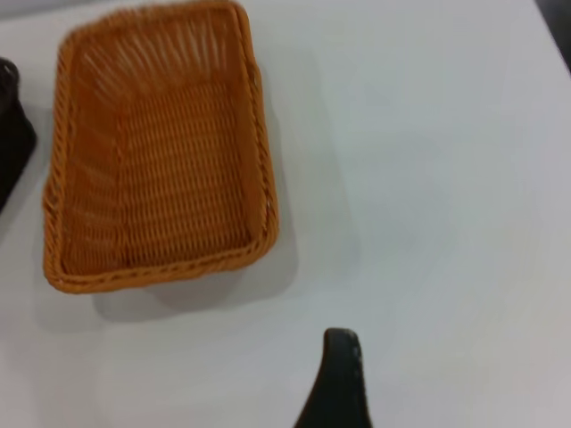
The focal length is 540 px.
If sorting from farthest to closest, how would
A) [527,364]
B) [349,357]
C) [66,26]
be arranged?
1. [66,26]
2. [527,364]
3. [349,357]

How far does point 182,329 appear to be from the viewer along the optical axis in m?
0.488

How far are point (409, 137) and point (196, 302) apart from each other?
264 mm

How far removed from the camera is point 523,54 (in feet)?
1.874

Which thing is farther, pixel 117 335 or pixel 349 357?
pixel 117 335

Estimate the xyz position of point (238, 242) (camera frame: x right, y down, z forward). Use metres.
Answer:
(-0.039, 0.023, 0.508)

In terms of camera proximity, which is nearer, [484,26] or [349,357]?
[349,357]

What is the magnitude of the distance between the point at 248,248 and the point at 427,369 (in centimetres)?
17.8

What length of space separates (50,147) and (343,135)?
322 mm

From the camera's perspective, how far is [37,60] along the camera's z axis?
2.174 ft

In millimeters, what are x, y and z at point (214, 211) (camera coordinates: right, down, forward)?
(-64, -7, 528)

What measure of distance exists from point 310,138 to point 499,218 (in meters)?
0.198

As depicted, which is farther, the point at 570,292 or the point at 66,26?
the point at 66,26

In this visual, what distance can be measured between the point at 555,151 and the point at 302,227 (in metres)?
0.250

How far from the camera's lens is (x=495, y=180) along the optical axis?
511 mm

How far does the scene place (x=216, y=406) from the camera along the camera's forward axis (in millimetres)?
455

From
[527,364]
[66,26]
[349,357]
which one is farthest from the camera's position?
[66,26]

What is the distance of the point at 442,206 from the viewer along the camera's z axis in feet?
1.662

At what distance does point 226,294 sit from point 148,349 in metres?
0.083

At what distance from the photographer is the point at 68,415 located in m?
0.469

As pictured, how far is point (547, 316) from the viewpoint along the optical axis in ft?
1.478

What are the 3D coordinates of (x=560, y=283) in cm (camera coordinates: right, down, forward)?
(23.6, 5.4, 46.1)

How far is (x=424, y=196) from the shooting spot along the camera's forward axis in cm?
51.3
